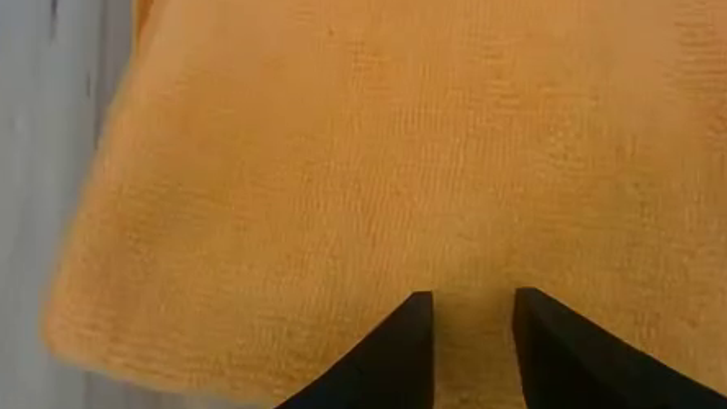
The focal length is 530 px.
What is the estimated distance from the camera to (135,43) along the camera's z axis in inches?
5.99

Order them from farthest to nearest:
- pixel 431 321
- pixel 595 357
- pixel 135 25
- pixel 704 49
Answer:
pixel 135 25, pixel 704 49, pixel 431 321, pixel 595 357

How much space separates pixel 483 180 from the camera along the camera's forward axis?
0.119 m

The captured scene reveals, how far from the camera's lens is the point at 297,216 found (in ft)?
0.411

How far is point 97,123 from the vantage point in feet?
0.540

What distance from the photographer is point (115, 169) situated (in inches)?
5.28

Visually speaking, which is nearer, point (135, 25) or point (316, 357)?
point (316, 357)

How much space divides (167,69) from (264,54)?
0.024m

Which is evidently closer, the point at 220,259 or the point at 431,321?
the point at 431,321

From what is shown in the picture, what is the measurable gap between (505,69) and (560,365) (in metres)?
0.073

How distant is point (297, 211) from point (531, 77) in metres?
0.063

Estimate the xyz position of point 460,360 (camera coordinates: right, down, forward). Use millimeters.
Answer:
(21, 34, 111)

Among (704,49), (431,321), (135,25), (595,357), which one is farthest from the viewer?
(135,25)

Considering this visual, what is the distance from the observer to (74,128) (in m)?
0.167

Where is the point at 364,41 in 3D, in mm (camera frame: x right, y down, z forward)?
(1, -40, 131)

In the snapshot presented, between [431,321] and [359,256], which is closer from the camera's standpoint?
[431,321]

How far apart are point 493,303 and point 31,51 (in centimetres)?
15.9

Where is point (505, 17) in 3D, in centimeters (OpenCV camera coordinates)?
(3.4, -4.5, 12.5)

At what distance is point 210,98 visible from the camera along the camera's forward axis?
134 millimetres

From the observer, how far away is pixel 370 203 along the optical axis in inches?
4.83

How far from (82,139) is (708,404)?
16.9cm

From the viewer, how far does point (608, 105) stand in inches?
4.58
